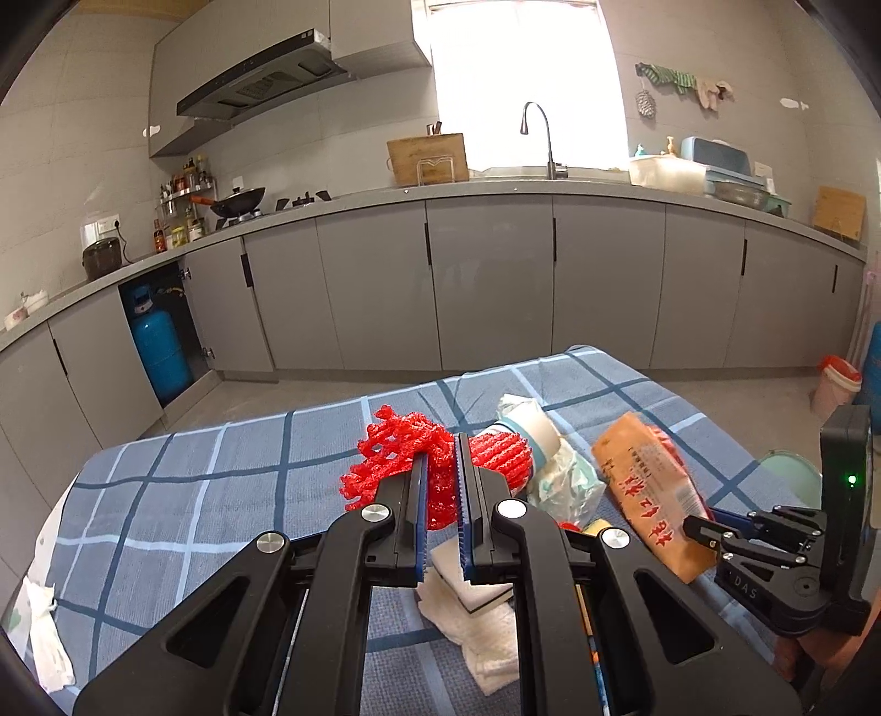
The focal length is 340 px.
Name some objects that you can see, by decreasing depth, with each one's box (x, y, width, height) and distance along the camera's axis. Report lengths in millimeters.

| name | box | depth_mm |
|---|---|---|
| black frying pan | [210, 188, 55, 31] | 1368 |
| wooden cutting board | [387, 134, 82, 52] | 1356 |
| metal faucet | [520, 101, 48, 79] | 1298 |
| blue gas cylinder | [131, 287, 62, 116] | 1277 |
| white tape roll | [498, 401, 63, 71] | 254 |
| crumpled plastic bag | [497, 394, 109, 135] | 237 |
| white cloth | [417, 568, 102, 128] | 155 |

